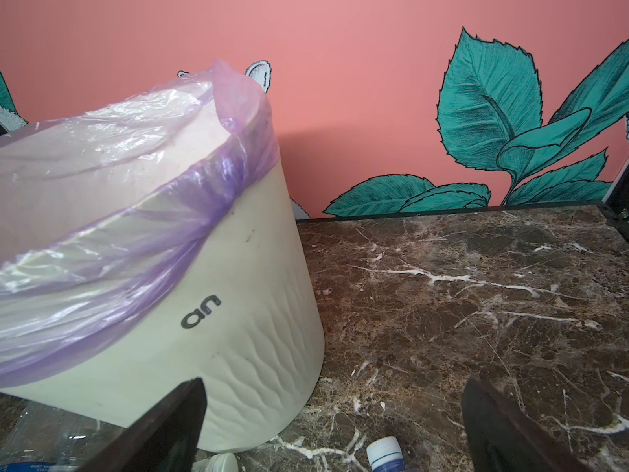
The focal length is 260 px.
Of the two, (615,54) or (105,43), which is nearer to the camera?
(615,54)

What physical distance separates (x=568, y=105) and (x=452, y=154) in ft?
0.550

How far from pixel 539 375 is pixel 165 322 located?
1.233 feet

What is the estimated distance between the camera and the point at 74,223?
0.968ft

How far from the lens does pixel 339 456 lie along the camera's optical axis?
0.906ft

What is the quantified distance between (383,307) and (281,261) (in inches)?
9.23

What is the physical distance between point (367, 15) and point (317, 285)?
38.2 centimetres

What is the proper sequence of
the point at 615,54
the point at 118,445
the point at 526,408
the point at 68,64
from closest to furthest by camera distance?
the point at 118,445, the point at 526,408, the point at 615,54, the point at 68,64

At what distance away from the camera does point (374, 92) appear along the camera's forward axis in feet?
1.423

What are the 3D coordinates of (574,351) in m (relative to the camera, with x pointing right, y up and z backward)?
(0.305, -0.126, -0.286)

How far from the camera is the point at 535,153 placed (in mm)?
436

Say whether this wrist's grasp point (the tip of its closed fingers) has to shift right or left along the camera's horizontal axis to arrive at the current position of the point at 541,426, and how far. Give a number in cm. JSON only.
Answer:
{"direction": "right", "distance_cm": 22.7}

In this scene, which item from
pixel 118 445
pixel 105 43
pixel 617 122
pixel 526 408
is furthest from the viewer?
pixel 105 43

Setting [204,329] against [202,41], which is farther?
[202,41]

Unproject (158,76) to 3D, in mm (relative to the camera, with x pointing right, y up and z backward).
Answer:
(-270, 260, -488)

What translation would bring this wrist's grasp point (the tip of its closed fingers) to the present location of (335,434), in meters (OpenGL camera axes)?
(0.019, -0.157, -0.199)

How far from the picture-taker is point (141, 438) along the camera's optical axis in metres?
0.068

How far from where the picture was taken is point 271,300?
0.204 m

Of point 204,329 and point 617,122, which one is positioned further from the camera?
point 617,122

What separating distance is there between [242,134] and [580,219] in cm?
54.6

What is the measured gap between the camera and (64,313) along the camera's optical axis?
0.114 metres

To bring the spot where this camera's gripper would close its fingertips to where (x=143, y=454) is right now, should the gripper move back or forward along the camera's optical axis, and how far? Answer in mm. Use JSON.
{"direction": "back", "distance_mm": 25}

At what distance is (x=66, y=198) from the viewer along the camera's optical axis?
28.9 cm

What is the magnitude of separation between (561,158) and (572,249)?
158 mm

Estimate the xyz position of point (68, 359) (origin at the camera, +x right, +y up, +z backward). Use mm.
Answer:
(-113, -54, -128)

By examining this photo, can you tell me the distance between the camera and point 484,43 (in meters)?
0.366

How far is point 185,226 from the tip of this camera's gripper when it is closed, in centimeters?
9.2
